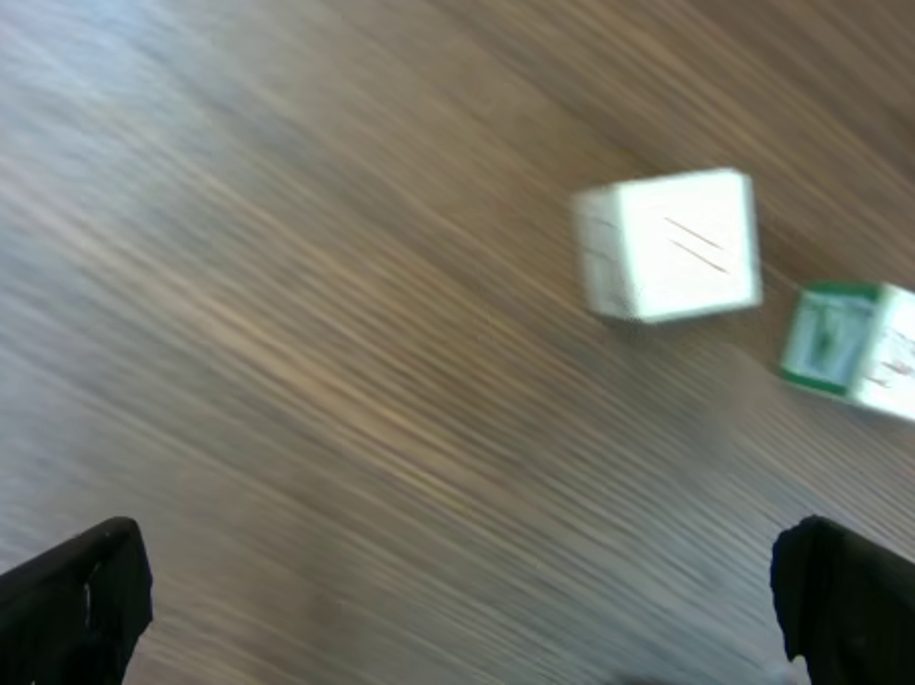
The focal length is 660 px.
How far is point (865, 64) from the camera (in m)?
0.19
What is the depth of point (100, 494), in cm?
15.6
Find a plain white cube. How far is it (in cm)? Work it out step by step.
Pixel: (667, 226)
Endpoints: (659, 177), (679, 318)
Apparent size = sqrt((679 - 659)^2 + (318 - 177)^2) = 142 px
Physical size: about 3.1 cm
Distance from the camera = focal length * physical size / apparent size = 660 * 3.1 / 142 = 14.4 cm
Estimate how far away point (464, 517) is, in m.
0.17
